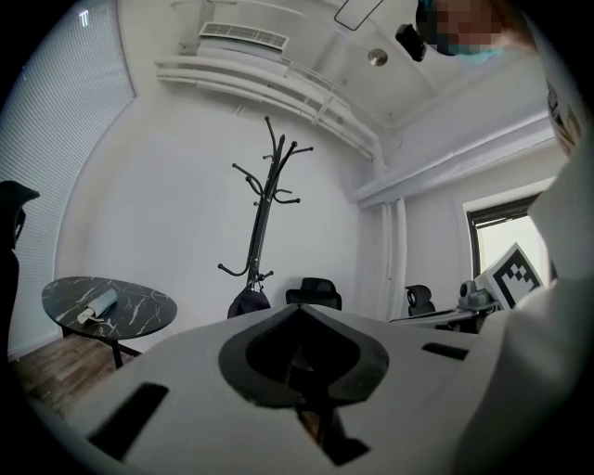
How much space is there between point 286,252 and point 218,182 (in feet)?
2.836

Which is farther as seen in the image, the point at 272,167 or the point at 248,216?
the point at 248,216

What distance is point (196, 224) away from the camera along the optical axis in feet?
3.151

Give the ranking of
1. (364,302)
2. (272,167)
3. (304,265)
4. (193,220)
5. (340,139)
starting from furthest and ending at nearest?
(340,139) > (364,302) > (304,265) > (193,220) > (272,167)

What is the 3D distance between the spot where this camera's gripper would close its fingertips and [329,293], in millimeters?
1184

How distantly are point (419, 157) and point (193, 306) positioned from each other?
7.747 feet

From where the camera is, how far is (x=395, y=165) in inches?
54.66

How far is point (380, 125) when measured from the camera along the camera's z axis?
1.520 metres

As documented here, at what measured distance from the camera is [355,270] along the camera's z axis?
1.551 meters

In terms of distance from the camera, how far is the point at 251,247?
51.9 centimetres

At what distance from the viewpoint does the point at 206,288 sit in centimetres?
92.1

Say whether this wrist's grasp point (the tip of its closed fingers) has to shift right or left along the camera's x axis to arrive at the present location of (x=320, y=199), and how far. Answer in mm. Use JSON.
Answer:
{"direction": "right", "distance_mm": 249}

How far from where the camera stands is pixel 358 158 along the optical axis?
1.938 m

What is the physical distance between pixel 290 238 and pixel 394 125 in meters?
2.191

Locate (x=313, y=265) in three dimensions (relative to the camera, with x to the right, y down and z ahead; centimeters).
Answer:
(15.5, 28.6, 132.3)

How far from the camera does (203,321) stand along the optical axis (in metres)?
0.866

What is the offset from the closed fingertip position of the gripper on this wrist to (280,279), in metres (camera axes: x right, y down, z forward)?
(-0.149, 0.323, 1.063)

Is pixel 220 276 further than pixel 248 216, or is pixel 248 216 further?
pixel 248 216

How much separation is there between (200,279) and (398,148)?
2.534m

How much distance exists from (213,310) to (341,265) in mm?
1274

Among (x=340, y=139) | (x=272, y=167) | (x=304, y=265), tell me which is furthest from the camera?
(x=340, y=139)

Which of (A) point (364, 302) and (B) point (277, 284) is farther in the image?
(A) point (364, 302)

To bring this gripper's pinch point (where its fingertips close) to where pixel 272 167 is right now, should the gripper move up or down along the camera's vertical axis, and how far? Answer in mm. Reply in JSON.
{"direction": "up", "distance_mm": 362}

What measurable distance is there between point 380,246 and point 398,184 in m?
0.752

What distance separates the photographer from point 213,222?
40.11 inches

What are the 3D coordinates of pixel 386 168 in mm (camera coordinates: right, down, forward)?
(979, -745, 1294)

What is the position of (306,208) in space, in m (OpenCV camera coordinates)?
(0.098, -0.283, 1.395)
